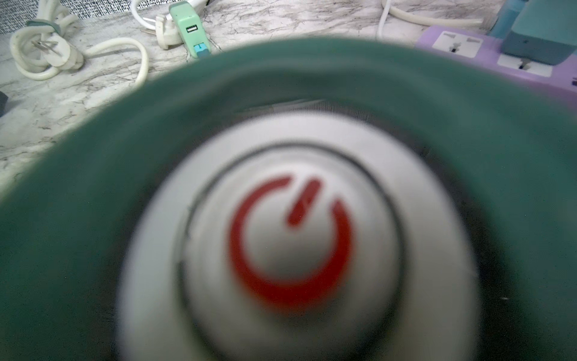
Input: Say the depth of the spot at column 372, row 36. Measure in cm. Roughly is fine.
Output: About 30 cm.
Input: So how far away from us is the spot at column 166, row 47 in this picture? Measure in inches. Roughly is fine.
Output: Roughly 11 in.
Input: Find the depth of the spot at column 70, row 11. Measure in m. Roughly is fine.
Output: Approximately 0.33 m.
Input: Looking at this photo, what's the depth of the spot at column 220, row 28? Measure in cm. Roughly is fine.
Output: About 31 cm from the camera.
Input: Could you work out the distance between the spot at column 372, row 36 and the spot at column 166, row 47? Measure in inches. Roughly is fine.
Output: approx 12 in
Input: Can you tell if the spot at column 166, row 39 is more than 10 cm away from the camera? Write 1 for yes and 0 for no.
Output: 1
